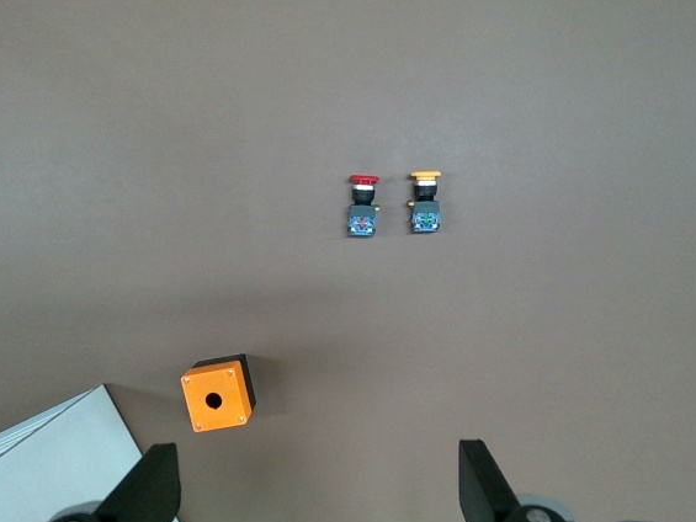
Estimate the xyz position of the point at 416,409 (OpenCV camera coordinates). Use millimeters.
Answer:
(98, 211, 668)

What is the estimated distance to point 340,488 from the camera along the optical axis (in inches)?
26.95

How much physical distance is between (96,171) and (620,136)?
27.26 inches

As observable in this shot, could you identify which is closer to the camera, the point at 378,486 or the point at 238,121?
the point at 238,121

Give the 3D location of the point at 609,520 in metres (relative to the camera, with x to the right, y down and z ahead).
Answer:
(0.384, 0.381, 0.680)

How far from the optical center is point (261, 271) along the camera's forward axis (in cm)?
65.1

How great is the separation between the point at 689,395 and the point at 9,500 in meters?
0.830

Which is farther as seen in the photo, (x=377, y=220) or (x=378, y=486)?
(x=378, y=486)

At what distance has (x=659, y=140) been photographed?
0.617 metres

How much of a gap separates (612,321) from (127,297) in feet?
2.200

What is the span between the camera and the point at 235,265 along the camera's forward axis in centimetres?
65.1

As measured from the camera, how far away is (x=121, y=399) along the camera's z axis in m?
0.675

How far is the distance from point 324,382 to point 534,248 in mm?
341

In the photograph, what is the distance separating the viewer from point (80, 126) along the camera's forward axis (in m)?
0.635

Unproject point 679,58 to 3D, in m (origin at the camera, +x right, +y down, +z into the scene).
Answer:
(0.420, -0.257, 0.605)

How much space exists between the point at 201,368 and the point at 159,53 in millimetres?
414

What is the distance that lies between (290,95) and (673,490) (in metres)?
0.775

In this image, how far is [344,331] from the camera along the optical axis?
0.658 m

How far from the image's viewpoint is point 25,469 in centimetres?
47.5

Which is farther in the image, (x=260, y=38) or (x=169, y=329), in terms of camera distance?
(x=169, y=329)

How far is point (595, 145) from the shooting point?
620mm
